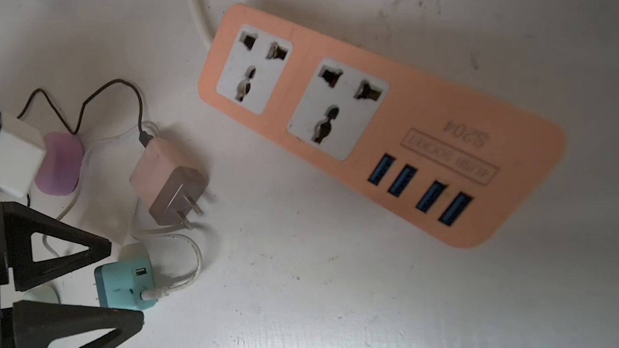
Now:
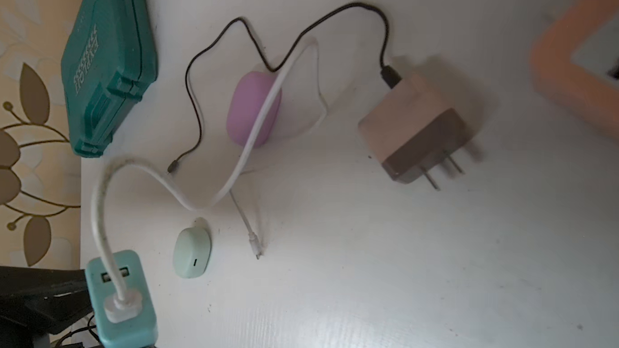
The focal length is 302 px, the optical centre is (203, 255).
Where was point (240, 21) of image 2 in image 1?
[40, 92]
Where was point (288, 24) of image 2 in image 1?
[73, 92]
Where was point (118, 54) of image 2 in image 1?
out of view
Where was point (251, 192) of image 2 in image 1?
hidden
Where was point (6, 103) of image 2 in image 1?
out of view
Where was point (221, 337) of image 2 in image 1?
out of view
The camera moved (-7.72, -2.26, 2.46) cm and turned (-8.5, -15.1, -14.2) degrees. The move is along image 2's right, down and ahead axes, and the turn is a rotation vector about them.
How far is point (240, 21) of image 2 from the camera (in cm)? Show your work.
Match in image 1: (40, 92)
Lens distortion: small, but non-square pixels can throw off triangulation
Estimated depth: about 29.8 cm
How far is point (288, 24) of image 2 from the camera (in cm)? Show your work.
Match in image 1: (73, 92)
Lens distortion: small, but non-square pixels can throw off triangulation
Estimated depth: about 25.7 cm
